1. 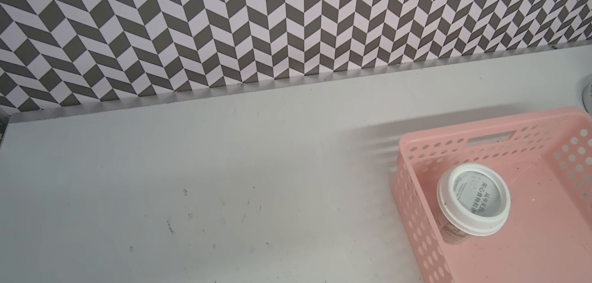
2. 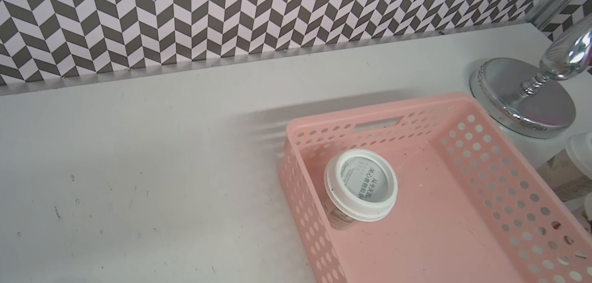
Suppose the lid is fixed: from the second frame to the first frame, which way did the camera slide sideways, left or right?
Left

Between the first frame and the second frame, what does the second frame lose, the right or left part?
Left

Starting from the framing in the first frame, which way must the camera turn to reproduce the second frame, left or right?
Right

